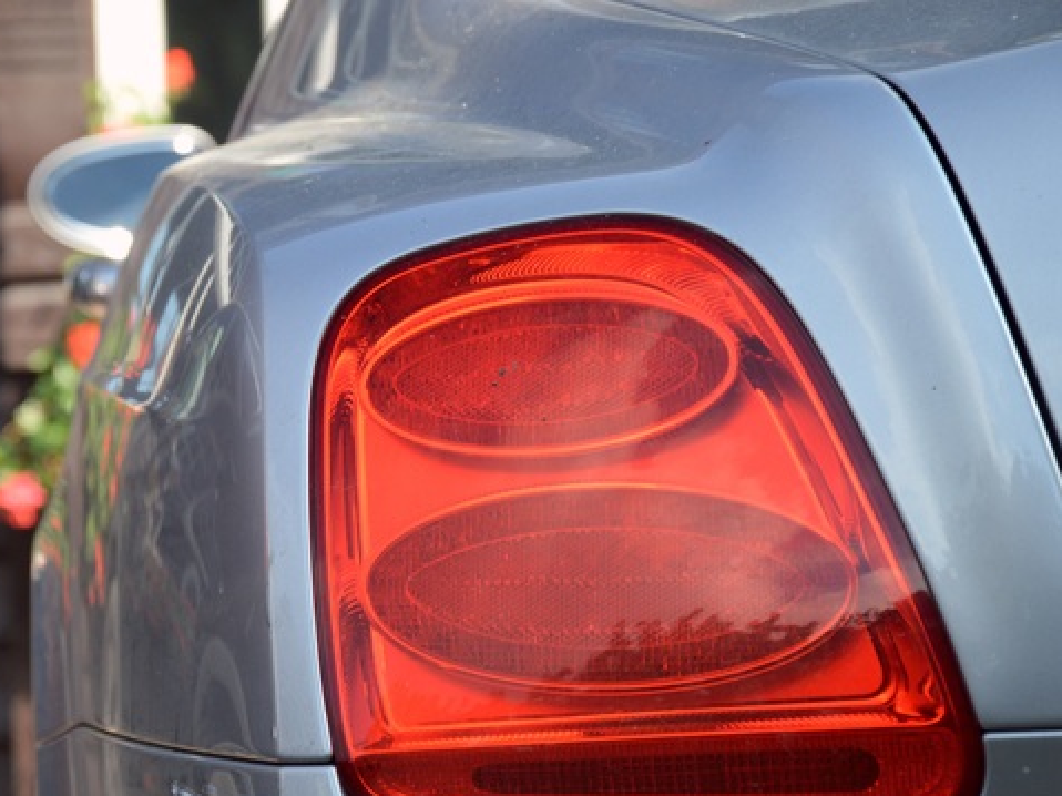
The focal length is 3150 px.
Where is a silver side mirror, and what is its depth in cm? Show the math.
Location: (105, 185)
Edges: (41, 227), (196, 127)
Size in the image = sqrt((196 - 41)**2 + (227 - 127)**2) = 184 px
True size ~ 23.0 cm
Depth = focal length * true size / size in the image = 3150 * 23.0 / 184 = 393.8 cm
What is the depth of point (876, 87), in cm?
267.8
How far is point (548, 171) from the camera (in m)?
2.71
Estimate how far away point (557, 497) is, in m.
2.67
